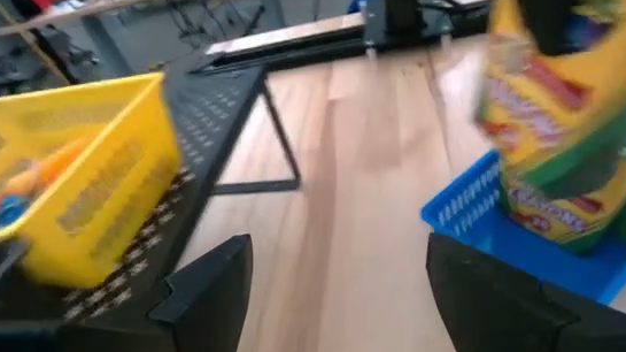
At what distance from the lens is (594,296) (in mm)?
248

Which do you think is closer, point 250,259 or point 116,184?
point 250,259

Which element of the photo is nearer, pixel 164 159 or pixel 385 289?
pixel 164 159

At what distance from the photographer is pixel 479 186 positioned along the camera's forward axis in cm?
29.7

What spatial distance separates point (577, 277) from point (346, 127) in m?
0.29

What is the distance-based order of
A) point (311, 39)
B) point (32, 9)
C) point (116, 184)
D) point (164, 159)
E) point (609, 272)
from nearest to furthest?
point (116, 184), point (164, 159), point (609, 272), point (311, 39), point (32, 9)

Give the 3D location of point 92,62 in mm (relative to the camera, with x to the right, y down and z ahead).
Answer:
(-1927, -987, 3234)

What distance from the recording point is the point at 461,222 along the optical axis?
0.971ft

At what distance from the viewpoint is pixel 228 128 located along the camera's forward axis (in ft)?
0.86

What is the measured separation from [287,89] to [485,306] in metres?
0.54

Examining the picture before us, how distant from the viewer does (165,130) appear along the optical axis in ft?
0.70

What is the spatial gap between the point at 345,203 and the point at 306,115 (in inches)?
7.12

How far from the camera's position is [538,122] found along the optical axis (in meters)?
0.17

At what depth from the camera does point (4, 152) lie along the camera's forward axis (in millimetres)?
255

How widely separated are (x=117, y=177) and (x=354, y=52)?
490mm

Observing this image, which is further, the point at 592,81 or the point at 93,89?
the point at 93,89

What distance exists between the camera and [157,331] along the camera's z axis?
5.6 cm

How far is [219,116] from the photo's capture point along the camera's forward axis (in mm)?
275

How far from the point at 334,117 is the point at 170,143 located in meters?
0.30

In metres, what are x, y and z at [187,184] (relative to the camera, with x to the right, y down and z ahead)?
(-0.076, 0.005, 0.224)

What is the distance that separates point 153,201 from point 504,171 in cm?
25.1

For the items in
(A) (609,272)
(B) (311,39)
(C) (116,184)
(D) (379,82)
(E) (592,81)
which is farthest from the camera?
(B) (311,39)

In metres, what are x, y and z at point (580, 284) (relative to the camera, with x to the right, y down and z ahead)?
(0.187, 0.076, 0.256)
